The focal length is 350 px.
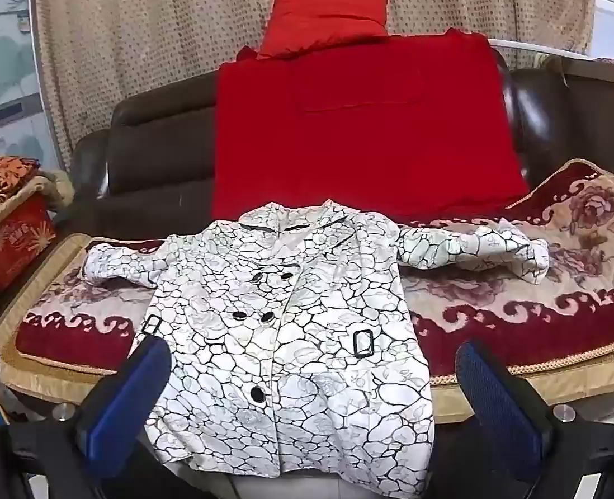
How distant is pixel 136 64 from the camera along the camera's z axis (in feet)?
3.67

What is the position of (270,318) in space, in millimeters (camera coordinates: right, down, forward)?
(-56, 105, 518)

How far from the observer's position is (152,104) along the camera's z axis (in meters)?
1.06

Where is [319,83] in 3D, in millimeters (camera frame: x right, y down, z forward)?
(35, -486, 927)

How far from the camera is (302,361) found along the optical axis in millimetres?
458

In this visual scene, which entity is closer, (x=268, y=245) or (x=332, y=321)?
(x=332, y=321)

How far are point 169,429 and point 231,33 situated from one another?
1250 mm

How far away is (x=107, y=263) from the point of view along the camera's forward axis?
0.68 meters

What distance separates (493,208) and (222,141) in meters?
0.79

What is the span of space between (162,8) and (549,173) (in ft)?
4.83

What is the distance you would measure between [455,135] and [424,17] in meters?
0.58

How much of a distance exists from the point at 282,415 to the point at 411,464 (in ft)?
0.66

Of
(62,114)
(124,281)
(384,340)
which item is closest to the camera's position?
(384,340)

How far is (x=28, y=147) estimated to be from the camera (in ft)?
3.48

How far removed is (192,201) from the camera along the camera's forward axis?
3.166 ft

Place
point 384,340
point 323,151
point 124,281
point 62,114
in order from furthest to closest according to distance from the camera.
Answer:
point 62,114 → point 323,151 → point 124,281 → point 384,340

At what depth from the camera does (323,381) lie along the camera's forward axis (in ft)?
1.46

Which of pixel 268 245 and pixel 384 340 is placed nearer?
pixel 384 340

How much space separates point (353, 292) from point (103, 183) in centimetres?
107.6

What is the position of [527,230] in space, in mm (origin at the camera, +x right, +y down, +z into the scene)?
(508, -38, 676)

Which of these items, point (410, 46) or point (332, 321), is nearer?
point (332, 321)

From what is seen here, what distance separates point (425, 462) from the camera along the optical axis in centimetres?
39.9

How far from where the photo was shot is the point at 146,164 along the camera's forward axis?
1050mm
